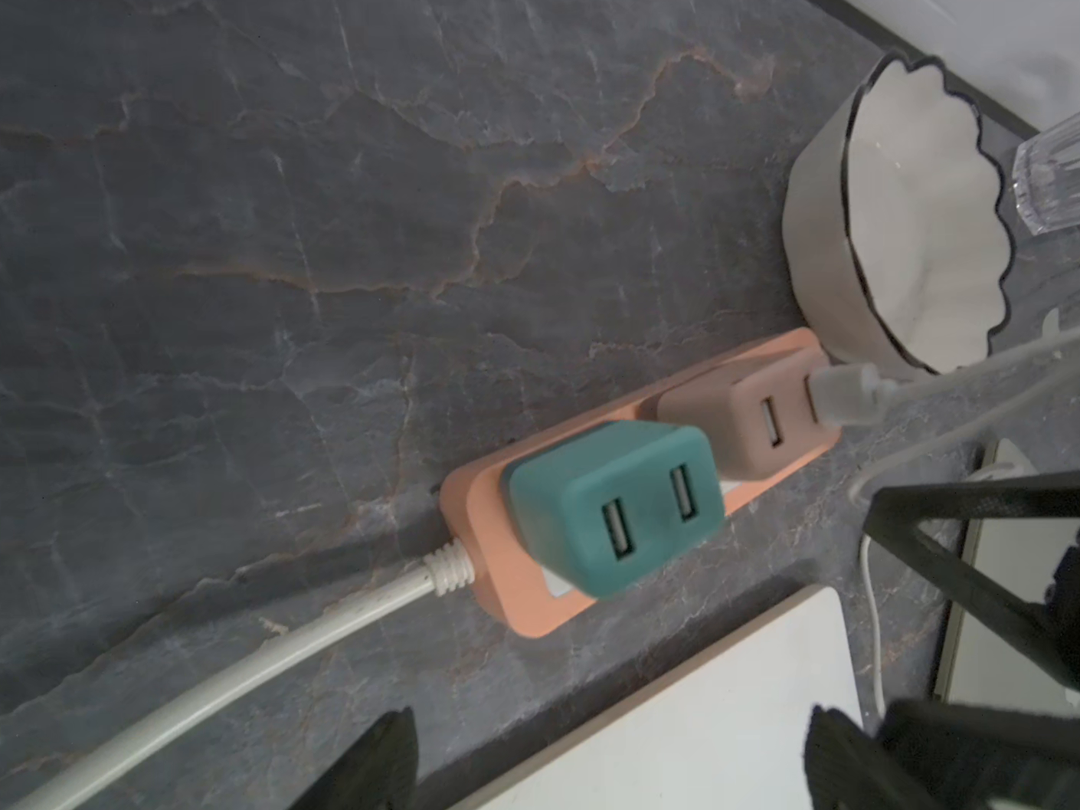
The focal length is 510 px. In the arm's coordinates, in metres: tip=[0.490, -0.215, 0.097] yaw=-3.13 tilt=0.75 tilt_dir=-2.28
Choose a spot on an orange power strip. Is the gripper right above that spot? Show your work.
Orange power strip: at (508, 607)
Where the gripper would land: (471, 623)
Gap right in the picture ≈ 0.001 m
Gap up in the picture ≈ 0.011 m
Picture right, in the arm's axes = (cos(yaw), sin(yaw)) = (cos(-3.13), sin(-3.13)) = (-1.000, -0.012)
Picture up, in the arm's axes = (-sin(yaw), cos(yaw)) = (0.012, -1.000)
Move = gap right × picture right + gap up × picture up = 0.001 × (-1.000, -0.012) + 0.011 × (0.012, -1.000) = (-0.001, -0.011) m
New position = tip + move = (0.490, -0.215) + (-0.001, -0.011) = (0.489, -0.226) m
Length of the move = √((-0.001)² + (-0.011)²) = 0.011 m
Lined up (within 0.02 m)? 0.011 < 0.02, so yes
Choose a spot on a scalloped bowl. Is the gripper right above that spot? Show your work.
Scalloped bowl: at (906, 216)
Where the gripper would land: (471, 623)
Gap right in the picture ≈ 0.236 m
Gap up in the picture ≈ 0.181 m
Picture right, in the arm's axes = (cos(yaw), sin(yaw)) = (cos(-3.13), sin(-3.13)) = (-1.000, -0.012)
Picture up, in the arm's axes = (-sin(yaw), cos(yaw)) = (0.012, -1.000)
Move = gap right × picture right + gap up × picture up = 0.236 × (-1.000, -0.012) + 0.181 × (0.012, -1.000) = (-0.234, -0.184) m
New position = tip + move = (0.490, -0.215) + (-0.234, -0.184) = (0.256, -0.399) m
Length of the move = √((-0.234)² + (-0.184)²) = 0.298 m
Lined up (within 0.02 m)? 0.298 ≥ 0.02, so no
